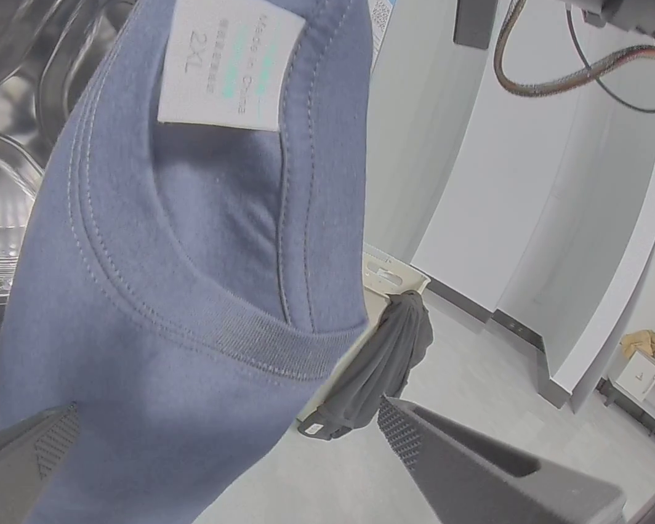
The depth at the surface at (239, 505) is 44 cm.
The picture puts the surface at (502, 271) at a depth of 219 cm.
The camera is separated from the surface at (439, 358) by 140 cm.
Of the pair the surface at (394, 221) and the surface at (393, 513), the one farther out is the surface at (394, 221).
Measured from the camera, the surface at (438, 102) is 168 cm away.
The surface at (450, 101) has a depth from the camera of 179 cm.
